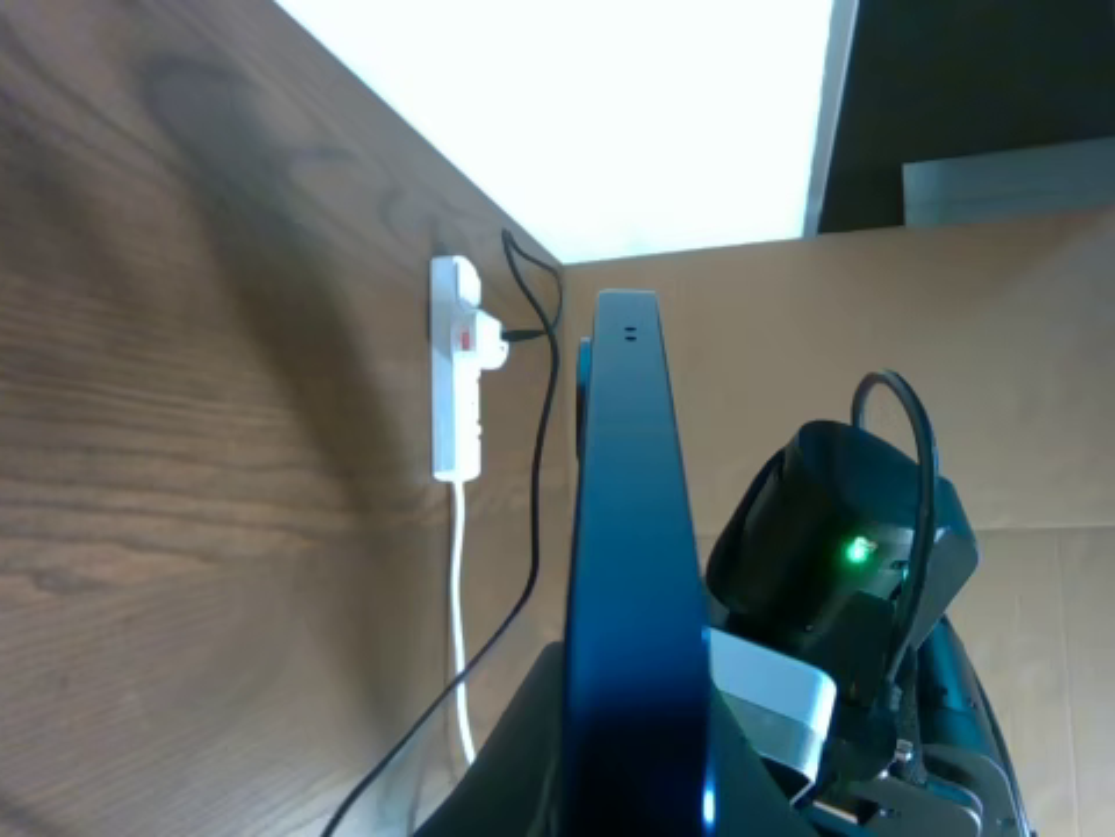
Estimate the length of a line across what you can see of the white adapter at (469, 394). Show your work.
Physical span ≈ 20.4 cm
Endpoints: (469, 263), (469, 480)
Apparent span = 480 − 263 = 217 px
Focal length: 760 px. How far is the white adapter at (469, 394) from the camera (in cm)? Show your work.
Distance from the camera = focal length × physical span ÷ apparent span = 760 × 20.4 ÷ 217 = 71.4 cm
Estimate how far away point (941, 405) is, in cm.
96.4
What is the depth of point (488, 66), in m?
0.599
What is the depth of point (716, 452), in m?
1.031
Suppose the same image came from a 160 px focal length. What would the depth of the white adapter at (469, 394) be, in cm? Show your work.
Distance from the camera = focal length × physical span ÷ apparent span = 160 × 20.4 ÷ 217 = 15.0 cm
